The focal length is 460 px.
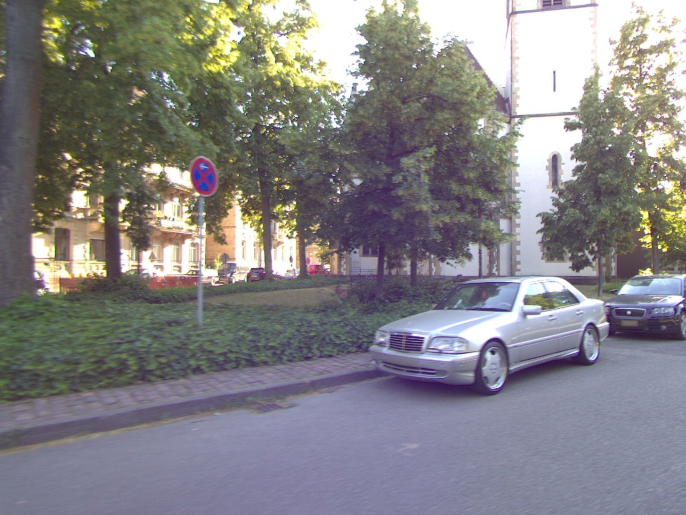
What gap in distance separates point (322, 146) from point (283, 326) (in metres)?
5.69

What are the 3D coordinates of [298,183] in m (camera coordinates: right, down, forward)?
(-1.17, -1.91, 12.47)

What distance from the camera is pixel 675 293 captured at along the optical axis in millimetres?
10077

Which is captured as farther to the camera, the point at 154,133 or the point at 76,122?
the point at 76,122

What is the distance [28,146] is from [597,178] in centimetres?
1895

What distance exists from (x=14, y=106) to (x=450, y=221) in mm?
8041

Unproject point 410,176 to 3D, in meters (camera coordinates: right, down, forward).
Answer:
(1.32, -1.53, 8.98)

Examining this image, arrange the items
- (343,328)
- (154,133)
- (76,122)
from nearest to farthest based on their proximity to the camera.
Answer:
(343,328) < (154,133) < (76,122)

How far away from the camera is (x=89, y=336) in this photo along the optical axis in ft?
21.2

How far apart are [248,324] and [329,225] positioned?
3981mm

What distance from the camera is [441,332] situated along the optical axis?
18.2 feet

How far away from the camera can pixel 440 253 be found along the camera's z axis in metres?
10.8

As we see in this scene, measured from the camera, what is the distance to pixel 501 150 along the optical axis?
11.0 meters

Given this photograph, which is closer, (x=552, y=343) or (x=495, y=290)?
(x=552, y=343)

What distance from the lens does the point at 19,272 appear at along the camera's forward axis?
728cm

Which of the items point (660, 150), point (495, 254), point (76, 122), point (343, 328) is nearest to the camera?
point (343, 328)

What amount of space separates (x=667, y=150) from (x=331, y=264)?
28.9 m

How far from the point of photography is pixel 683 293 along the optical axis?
1006 centimetres

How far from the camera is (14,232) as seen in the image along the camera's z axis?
284 inches

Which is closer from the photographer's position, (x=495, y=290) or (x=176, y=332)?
(x=176, y=332)

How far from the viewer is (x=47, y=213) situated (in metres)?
19.2

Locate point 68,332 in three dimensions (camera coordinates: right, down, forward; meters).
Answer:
(-3.64, 0.96, 6.51)

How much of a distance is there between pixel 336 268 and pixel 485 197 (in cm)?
3090
